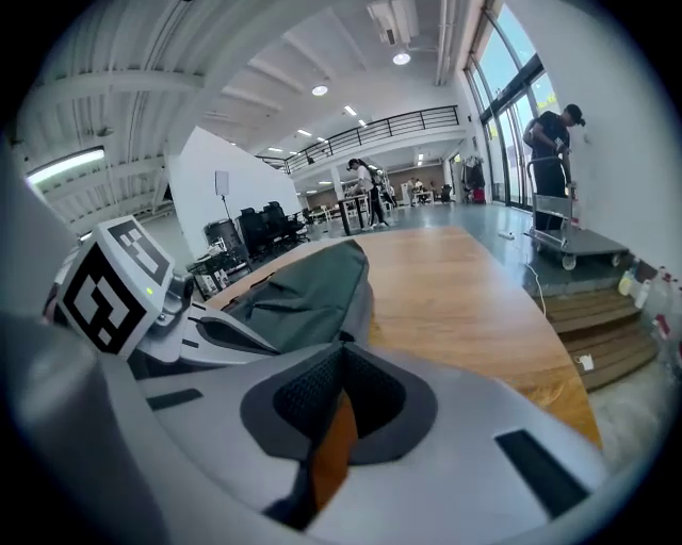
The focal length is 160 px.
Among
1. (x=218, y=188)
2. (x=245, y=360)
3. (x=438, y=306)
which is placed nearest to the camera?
(x=245, y=360)

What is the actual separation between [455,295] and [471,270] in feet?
0.377

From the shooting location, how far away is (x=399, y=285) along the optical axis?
0.377 m

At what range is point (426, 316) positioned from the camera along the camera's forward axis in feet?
0.856

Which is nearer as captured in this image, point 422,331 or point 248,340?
point 248,340

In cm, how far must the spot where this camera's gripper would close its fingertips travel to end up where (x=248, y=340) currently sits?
9.9

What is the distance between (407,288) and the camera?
1.169 feet

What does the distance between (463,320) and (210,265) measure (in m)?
1.859

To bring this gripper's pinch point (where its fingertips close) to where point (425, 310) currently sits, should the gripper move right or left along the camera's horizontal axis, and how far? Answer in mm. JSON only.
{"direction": "right", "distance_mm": 157}

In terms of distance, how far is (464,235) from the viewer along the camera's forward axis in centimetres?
56.4

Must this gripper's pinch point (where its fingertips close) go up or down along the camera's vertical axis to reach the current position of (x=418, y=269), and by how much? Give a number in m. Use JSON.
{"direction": "up", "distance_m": 0.045}

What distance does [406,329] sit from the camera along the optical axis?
24.9 centimetres

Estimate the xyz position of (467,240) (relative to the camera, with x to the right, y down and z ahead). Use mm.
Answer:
(462, -101, 517)

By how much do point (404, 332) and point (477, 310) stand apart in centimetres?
14.0

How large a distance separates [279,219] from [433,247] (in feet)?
11.857

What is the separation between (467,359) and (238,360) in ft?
0.852

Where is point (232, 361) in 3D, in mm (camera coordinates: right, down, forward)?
(-89, 76, 102)

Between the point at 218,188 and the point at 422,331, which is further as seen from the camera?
the point at 218,188

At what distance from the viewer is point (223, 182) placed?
7.024 feet

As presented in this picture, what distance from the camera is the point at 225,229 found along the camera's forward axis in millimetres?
2690

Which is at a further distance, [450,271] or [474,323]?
[450,271]

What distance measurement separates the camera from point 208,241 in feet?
8.140

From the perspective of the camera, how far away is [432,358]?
7.31 inches

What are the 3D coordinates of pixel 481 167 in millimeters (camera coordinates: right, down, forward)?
(3969, -2895, 3380)

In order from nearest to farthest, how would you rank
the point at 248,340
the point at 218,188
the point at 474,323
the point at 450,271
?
1. the point at 248,340
2. the point at 474,323
3. the point at 450,271
4. the point at 218,188

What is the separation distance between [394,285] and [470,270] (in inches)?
7.76

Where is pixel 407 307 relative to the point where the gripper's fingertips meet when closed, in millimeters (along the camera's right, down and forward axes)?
(130, 26, 192)
